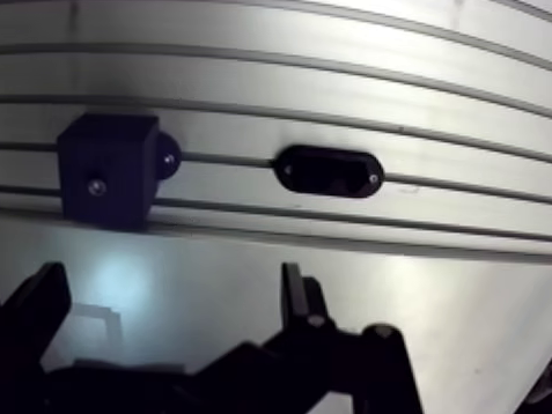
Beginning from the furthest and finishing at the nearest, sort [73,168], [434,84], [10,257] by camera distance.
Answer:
[10,257] > [434,84] > [73,168]

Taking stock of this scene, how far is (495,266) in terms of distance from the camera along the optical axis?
0.477 m

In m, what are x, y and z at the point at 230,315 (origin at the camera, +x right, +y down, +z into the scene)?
(-0.050, 0.122, 0.489)

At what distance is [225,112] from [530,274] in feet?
1.356

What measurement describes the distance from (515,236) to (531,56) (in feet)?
0.703

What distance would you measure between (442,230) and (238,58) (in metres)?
0.282

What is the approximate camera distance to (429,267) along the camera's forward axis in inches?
18.57

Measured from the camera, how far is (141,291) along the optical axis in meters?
0.467

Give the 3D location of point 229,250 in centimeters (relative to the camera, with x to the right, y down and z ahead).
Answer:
(-4.7, 4.4, 44.8)

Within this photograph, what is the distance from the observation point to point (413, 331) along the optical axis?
514mm

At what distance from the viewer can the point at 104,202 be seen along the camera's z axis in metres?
0.350

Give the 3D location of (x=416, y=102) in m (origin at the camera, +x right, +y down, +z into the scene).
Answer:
(0.133, -0.099, 0.398)

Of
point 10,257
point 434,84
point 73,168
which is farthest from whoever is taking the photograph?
point 10,257

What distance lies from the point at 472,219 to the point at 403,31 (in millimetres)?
220

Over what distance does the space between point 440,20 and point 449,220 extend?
212mm

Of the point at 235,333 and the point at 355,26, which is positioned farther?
the point at 235,333

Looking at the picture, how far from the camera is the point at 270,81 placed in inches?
15.08

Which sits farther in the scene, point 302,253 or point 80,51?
point 302,253

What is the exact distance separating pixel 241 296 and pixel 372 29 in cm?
30.5

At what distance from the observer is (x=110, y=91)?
37.6 centimetres

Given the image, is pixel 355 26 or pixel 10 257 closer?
pixel 355 26

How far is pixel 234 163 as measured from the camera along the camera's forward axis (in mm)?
421

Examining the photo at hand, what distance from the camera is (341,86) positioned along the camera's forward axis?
38.8 centimetres
